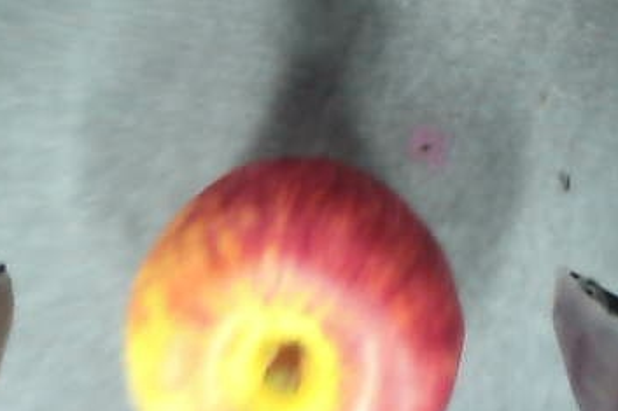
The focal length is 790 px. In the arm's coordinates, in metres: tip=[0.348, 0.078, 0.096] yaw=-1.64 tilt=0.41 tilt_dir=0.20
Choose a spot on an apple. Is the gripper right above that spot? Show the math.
Apple: pixel (291, 331)
Where the gripper would land: (309, 272)
Error right in the image ≈ -0.003 m
Error up in the image ≈ -0.012 m
Image right, in the arm's axes = (cos(yaw), sin(yaw)) = (cos(-1.64), sin(-1.64)) = (-0.069, -0.998)
Image up, in the arm's axes = (-sin(yaw), cos(yaw)) = (0.998, -0.069)
Move = error right × image right + error up × image up = -0.003 × (-0.069, -0.998) + (-0.012) × (0.998, -0.069) = (-0.012, 0.004) m
Target = tip + move = (0.348, 0.078) + (-0.012, 0.004) = (0.336, 0.082) m
Distance to move = √((-0.012)² + 0.004²) = 0.013 m
Lined up (within 0.02 m)? 0.013 < 0.02, so yes
